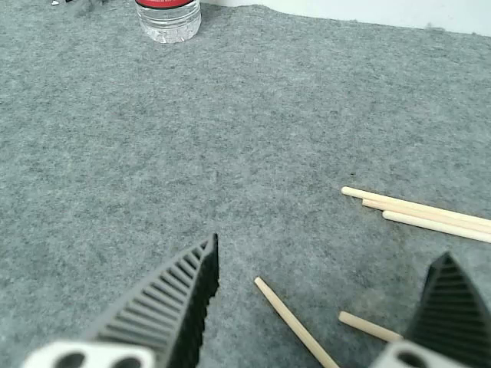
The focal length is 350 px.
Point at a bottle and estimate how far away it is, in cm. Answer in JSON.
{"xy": [169, 21], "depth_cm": 29.7}
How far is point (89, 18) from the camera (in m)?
0.327
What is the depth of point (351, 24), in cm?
32.2
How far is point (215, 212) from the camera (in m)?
0.205
